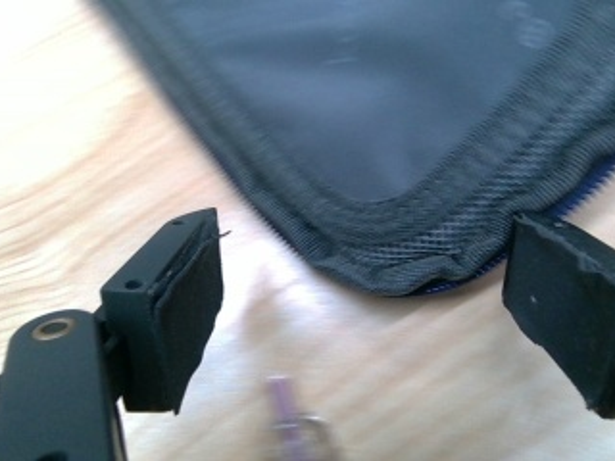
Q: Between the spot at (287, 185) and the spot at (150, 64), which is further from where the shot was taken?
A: spot at (150, 64)
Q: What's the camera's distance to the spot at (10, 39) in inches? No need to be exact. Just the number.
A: 6
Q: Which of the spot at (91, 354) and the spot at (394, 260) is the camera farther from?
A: spot at (394, 260)
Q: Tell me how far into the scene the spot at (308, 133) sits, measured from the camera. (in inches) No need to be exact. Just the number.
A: 5
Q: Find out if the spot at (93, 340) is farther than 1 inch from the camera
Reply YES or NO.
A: YES
